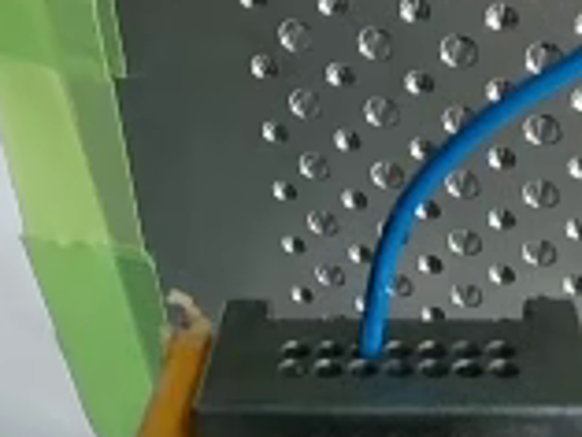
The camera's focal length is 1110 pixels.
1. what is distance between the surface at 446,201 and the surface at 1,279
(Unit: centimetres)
Approximately 16.4 centimeters
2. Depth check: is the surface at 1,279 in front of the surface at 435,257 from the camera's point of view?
No
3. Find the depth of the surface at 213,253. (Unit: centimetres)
Approximately 33.5 centimeters
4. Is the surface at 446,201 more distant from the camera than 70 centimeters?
No
